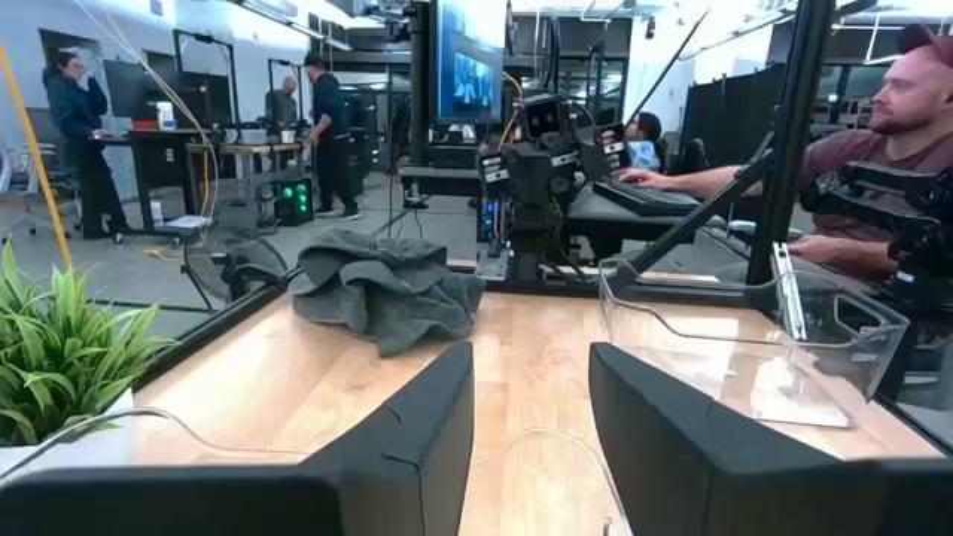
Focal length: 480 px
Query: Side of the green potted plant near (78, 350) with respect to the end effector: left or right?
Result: left
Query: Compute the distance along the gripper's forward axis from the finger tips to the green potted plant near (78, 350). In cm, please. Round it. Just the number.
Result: 15
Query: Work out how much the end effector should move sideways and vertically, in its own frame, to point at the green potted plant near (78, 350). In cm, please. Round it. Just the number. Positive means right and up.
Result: -24, -8
